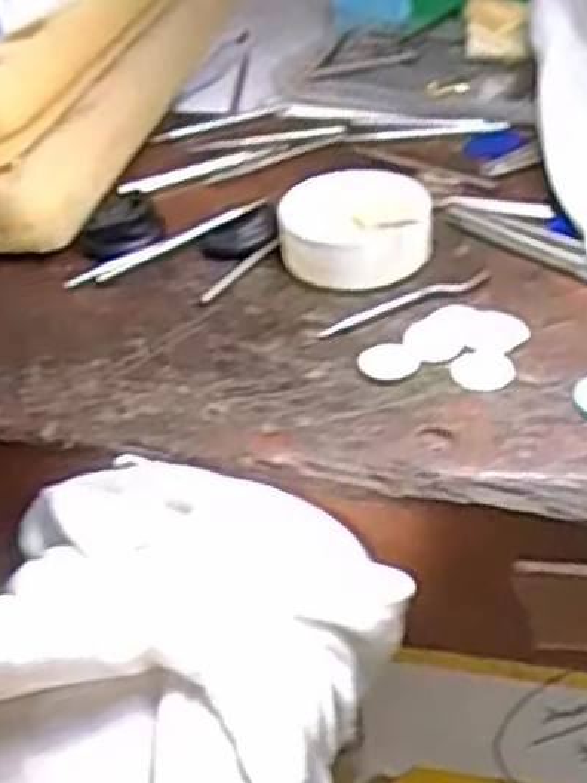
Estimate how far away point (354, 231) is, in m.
0.24
